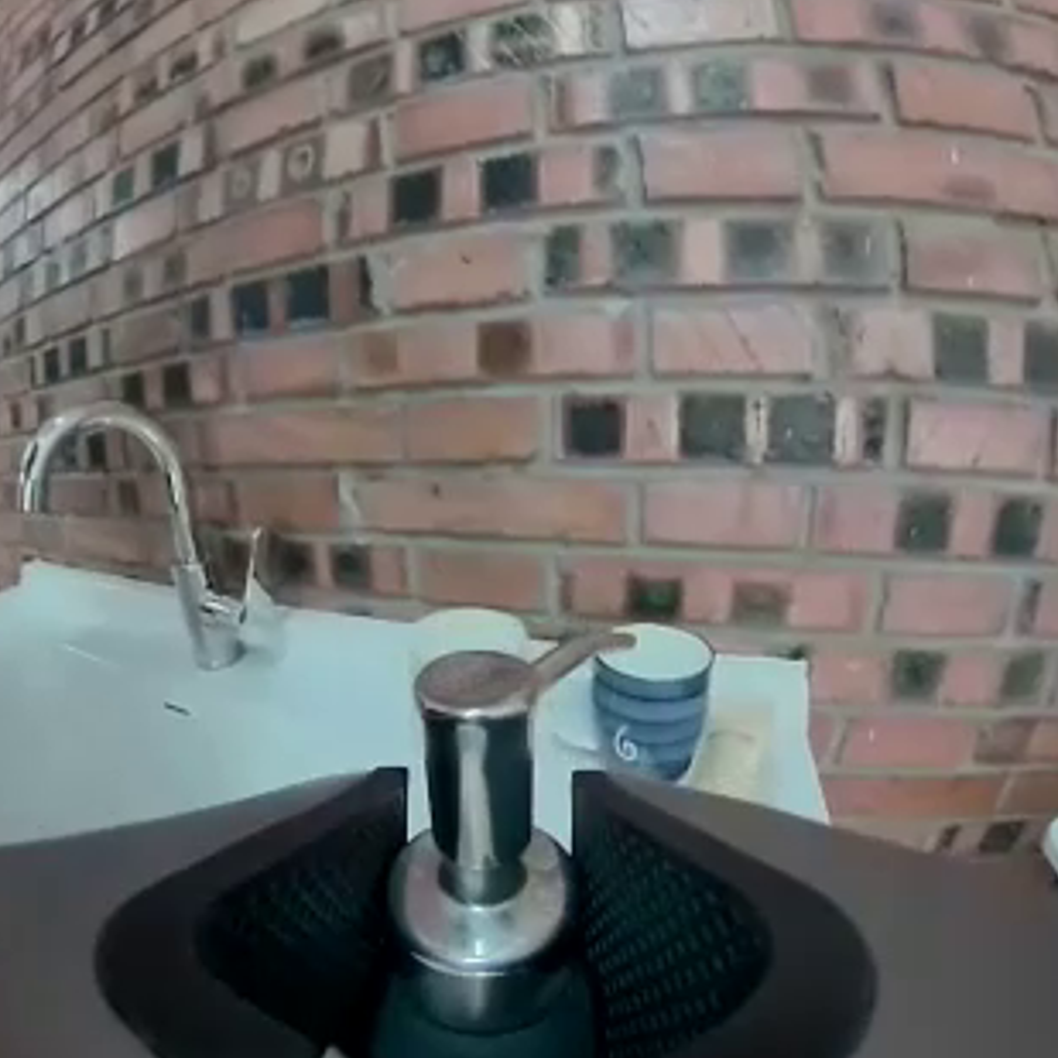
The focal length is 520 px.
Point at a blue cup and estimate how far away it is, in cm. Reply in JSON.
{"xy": [652, 696], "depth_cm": 29.1}
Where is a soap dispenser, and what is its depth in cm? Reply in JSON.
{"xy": [477, 844], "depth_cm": 7.8}
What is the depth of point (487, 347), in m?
0.38
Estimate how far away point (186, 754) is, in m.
0.36
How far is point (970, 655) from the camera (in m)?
0.31
